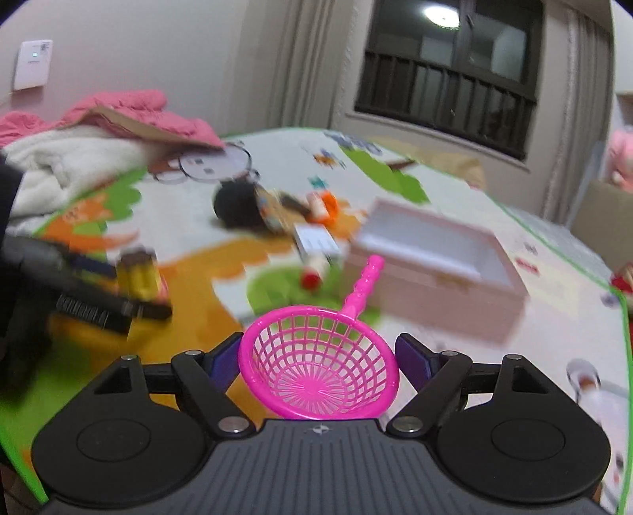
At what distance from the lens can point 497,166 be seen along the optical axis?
72.59 inches

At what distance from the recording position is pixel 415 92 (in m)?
1.873

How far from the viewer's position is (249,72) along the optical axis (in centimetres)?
148.5

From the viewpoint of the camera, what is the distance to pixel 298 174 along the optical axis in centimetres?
64.7

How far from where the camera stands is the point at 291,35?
172.9 centimetres

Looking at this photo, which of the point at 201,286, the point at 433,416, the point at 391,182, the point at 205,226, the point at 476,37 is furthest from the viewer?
the point at 476,37

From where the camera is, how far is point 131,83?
0.825 meters

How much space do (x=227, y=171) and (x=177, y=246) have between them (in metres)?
0.309

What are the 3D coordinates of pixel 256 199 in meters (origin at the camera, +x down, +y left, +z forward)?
(-0.092, 0.088, 0.388)

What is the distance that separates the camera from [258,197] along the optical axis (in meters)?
0.387

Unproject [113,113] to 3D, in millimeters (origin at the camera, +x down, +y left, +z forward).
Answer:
(-337, 457, 467)

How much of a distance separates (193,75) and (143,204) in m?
1.119

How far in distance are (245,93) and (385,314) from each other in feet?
5.711

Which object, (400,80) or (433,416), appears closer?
(433,416)

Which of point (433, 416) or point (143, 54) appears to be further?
point (143, 54)

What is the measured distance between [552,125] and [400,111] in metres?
1.233

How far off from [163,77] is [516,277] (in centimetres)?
142.5

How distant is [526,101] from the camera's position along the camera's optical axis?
1.571 m

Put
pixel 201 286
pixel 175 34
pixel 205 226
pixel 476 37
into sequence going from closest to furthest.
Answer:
pixel 201 286 < pixel 205 226 < pixel 175 34 < pixel 476 37

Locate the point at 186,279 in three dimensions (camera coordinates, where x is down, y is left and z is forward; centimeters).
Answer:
(1.4, 14.0, 28.5)

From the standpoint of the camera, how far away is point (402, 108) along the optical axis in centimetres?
193.8

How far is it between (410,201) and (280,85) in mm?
1814

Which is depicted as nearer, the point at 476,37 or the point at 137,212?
the point at 137,212
